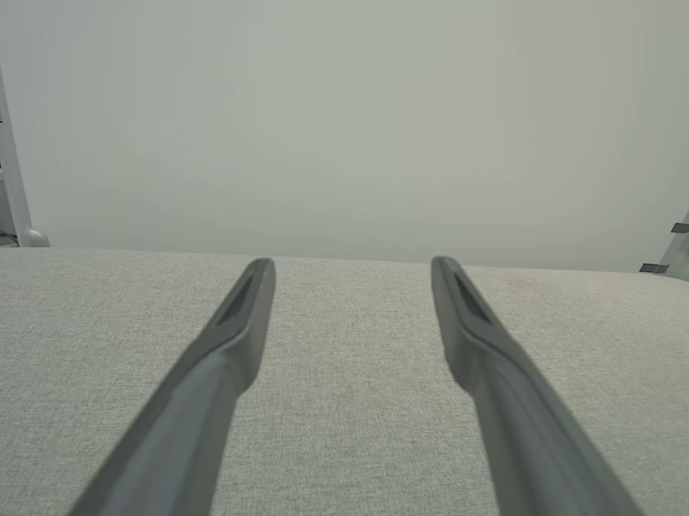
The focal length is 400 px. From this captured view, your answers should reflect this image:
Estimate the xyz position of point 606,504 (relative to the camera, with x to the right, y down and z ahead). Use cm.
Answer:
(3.5, 3.3, 5.3)

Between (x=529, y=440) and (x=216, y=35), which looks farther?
(x=216, y=35)

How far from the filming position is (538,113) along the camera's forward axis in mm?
633

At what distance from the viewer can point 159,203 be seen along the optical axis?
2.172 ft

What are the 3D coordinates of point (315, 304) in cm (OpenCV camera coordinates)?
(-2.7, 4.4, 38.2)

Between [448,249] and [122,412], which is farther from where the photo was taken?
[448,249]

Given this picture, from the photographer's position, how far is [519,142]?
0.66 meters

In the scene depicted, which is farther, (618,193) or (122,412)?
(618,193)

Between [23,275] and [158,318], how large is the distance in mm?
158

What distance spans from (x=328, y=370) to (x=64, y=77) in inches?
22.86

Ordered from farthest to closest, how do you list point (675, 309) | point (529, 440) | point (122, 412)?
point (675, 309) > point (122, 412) > point (529, 440)

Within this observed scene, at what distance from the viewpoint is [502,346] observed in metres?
0.08

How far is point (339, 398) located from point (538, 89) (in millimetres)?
578

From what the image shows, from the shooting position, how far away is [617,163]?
2.263ft

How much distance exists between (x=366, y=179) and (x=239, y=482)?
0.52m

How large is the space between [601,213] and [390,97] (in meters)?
0.46

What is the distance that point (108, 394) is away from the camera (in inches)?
10.27

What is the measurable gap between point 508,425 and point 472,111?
2.098 feet

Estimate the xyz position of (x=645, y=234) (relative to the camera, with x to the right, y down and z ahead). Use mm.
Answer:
(583, -45, 771)

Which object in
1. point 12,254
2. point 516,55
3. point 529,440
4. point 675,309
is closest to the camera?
point 529,440

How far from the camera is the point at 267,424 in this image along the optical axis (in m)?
0.26

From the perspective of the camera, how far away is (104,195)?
2.124ft

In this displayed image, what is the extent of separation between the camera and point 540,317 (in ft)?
1.38
